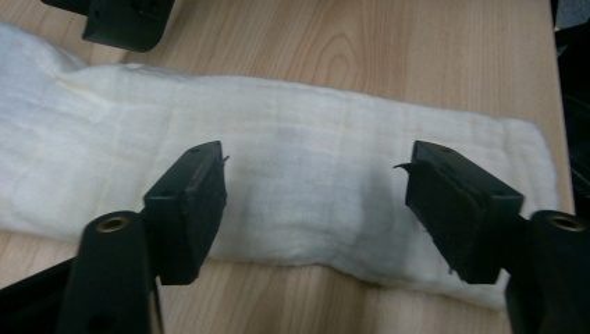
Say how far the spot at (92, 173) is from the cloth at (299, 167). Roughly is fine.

72 millimeters

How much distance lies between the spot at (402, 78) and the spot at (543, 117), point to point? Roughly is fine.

73 millimeters

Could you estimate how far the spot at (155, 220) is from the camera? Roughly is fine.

61 millimeters

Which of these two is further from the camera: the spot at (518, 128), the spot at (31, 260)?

the spot at (518, 128)

